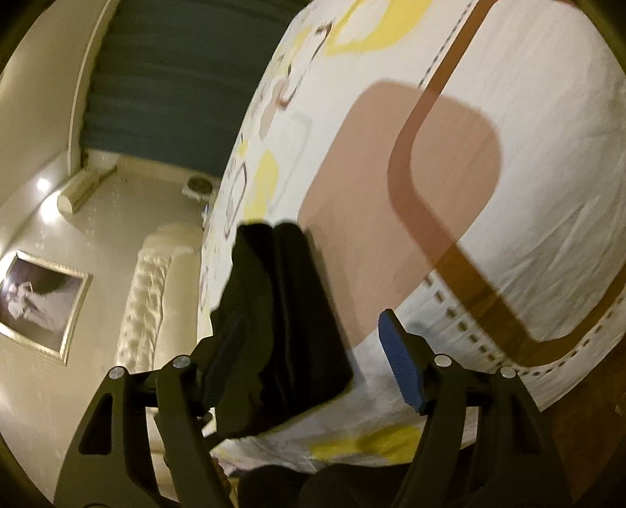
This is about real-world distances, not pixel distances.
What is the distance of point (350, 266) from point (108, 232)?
2795 mm

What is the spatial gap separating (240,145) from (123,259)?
5.604ft

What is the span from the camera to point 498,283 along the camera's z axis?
91 mm

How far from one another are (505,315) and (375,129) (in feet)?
0.557

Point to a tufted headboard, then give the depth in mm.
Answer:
[153,297], 1454 mm

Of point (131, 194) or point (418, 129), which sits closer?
point (418, 129)

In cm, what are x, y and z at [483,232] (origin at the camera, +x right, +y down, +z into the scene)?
(8.3, -1.0, 9.6)

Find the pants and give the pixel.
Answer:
[282, 332]

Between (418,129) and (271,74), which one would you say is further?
(271,74)

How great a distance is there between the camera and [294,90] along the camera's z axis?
0.444 m

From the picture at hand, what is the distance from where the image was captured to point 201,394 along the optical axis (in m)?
0.063

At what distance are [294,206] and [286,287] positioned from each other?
0.455 ft

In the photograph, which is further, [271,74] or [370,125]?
[271,74]

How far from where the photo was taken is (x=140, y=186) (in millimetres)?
2634

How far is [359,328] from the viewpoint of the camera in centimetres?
16.1

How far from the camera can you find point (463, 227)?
10.6 centimetres

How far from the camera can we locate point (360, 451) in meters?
0.184

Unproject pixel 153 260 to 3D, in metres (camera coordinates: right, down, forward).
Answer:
(-1.321, 0.062, 1.691)

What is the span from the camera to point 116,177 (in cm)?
253.3
